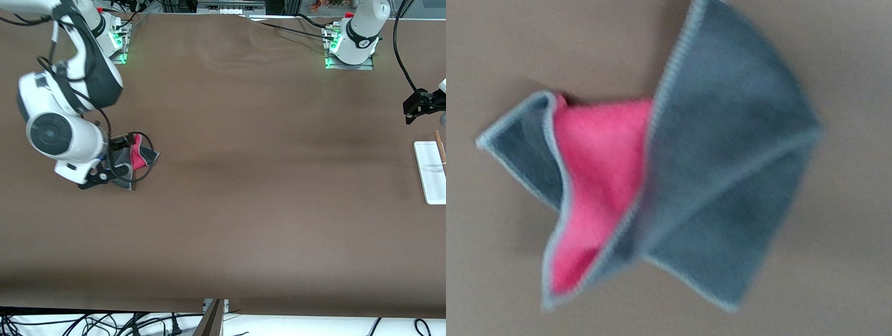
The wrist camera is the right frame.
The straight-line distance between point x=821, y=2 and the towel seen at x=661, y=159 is 12.8 centimetres.
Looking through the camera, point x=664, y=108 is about 36.5 centimetres away.
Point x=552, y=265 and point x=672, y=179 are 9.2 centimetres apart.
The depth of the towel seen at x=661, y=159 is 37.5 centimetres.
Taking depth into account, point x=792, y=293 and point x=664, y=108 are 16.8 centimetres apart.
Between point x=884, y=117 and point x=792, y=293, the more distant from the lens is point x=792, y=293.
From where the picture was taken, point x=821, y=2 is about 34.8 centimetres away.
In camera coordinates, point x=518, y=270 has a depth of 42.8 centimetres.
